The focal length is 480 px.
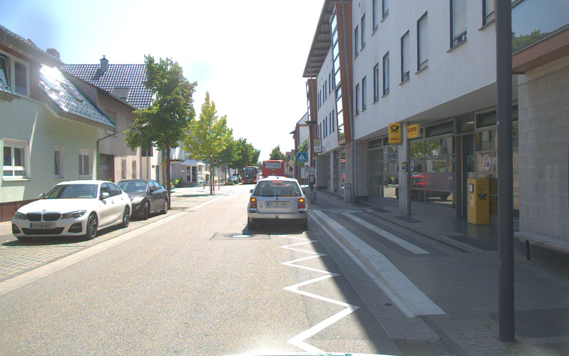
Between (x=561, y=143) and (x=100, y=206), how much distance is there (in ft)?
35.4

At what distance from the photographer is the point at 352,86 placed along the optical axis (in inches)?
994

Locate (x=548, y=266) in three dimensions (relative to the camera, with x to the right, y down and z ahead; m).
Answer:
(3.95, 1.33, 7.28)

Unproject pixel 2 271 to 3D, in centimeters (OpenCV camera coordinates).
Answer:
(-489, 157, 817)

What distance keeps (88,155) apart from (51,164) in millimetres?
4819

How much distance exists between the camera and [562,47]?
21.1 feet

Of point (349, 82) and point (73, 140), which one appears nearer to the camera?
point (73, 140)

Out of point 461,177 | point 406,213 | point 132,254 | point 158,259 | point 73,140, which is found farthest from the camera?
point 73,140

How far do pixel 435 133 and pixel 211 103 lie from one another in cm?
2749

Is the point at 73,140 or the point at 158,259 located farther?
the point at 73,140

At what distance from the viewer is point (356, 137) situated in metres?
24.5

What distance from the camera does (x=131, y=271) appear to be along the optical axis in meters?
8.06

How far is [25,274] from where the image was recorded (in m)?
7.94

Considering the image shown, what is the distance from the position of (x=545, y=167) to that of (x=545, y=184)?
0.88ft

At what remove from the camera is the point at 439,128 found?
16.6m

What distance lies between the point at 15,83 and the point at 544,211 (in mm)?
17958

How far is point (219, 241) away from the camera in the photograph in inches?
439

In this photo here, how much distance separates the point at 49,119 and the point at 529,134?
18.8 meters

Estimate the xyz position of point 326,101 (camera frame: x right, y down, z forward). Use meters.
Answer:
(2.93, -5.53, 37.86)

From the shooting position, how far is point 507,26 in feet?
14.3

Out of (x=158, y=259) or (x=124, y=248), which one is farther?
(x=124, y=248)

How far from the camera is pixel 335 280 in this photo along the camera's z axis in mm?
7100

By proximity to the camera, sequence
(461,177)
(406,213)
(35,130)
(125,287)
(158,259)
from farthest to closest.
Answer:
1. (35,130)
2. (406,213)
3. (461,177)
4. (158,259)
5. (125,287)
